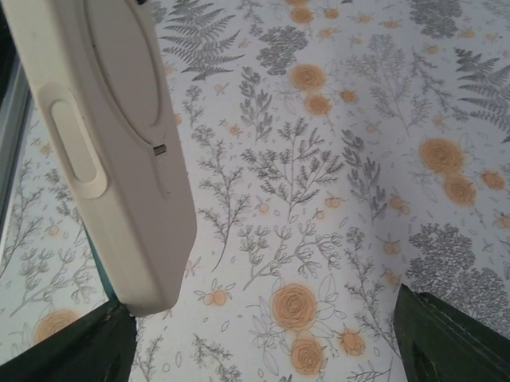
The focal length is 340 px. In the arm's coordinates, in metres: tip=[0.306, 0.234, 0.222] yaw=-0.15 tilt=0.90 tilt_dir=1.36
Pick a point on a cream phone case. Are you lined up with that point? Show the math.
Cream phone case: pixel (86, 43)
Spot straight below the gripper: (260, 345)
Error right in the picture: about -0.046 m
Error up in the picture: about 0.057 m
Picture right, in the arm's axes = (cos(yaw), sin(yaw)) = (cos(-0.15), sin(-0.15)) = (0.989, -0.149)
Picture up, in the arm's axes = (-sin(yaw), cos(yaw)) = (0.149, 0.989)
Move = error right * picture right + error up * picture up = -0.046 * (0.989, -0.149) + 0.057 * (0.149, 0.989) = (-0.037, 0.063) m
Goal = tip + move = (0.306, 0.234) + (-0.037, 0.063) = (0.269, 0.297) m
Length of the move = sqrt((-0.037)^2 + 0.063^2) = 0.073 m
Lined up (within 0.02 m)? 0.073 >= 0.02, so no
